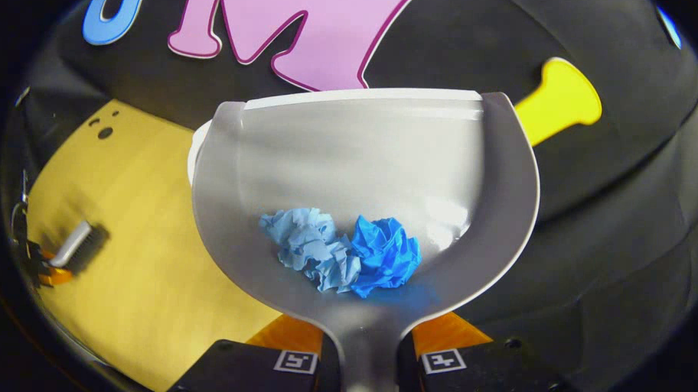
Subtracting the depth of the dark blue paper wad near (386, 254) from that of the spot at pixel (519, 309) gives 15.9 inches.
Looking through the camera, the light blue paper wad near (306, 251) is about 5.4 inches away.
distance from the spot at pixel (451, 6) to the dustpan near (363, 155) is roughly 9.2 inches
The dustpan near (363, 155) appears at a camera distance of 6.1 inches.
The spot at pixel (451, 6) sits 6.9 inches from the camera.
From the viewpoint of this photo, the spot at pixel (421, 268) is 5.4 inches away.
Ranking the spot at pixel (295, 305) and the spot at pixel (209, 46) by depth, the farther comes out as the spot at pixel (209, 46).
The 3D distance between the dark blue paper wad near (386, 254) and the light blue paper wad near (306, 251) comes to 1.8 inches.
